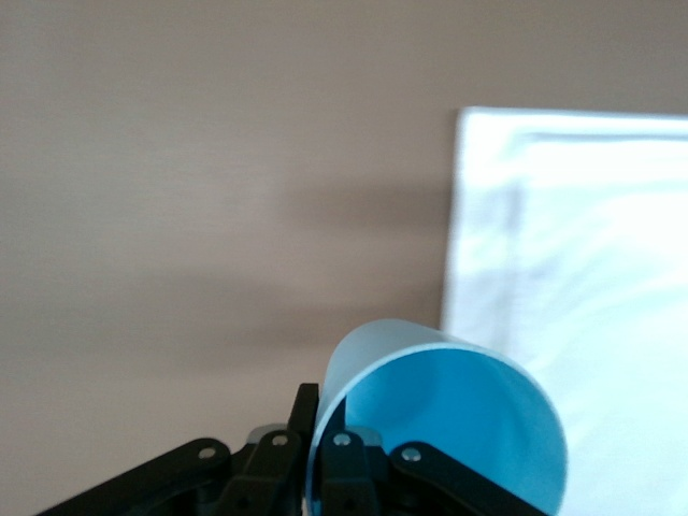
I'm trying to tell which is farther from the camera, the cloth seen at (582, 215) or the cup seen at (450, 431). The cloth, by depth.
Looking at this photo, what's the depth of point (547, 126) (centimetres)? 28.0 cm or so.
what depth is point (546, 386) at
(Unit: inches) 12.2 in from the camera.
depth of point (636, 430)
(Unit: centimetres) Looks like 31.9 cm.
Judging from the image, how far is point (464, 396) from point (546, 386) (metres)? Around 0.164 m.
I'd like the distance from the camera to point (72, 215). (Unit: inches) Around 10.8 in.
